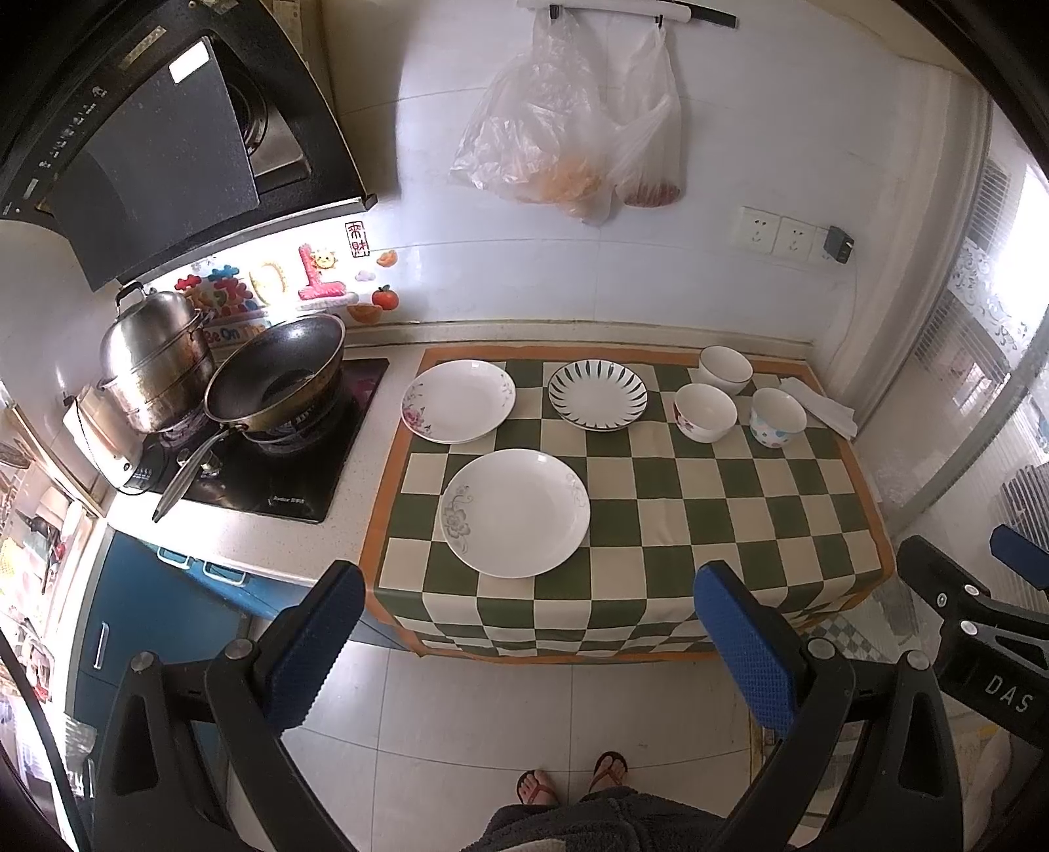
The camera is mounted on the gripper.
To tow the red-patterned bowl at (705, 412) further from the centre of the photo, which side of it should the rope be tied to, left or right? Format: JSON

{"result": "right"}

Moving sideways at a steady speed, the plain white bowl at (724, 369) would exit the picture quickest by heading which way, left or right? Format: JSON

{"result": "right"}

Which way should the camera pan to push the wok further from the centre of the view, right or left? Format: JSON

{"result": "right"}

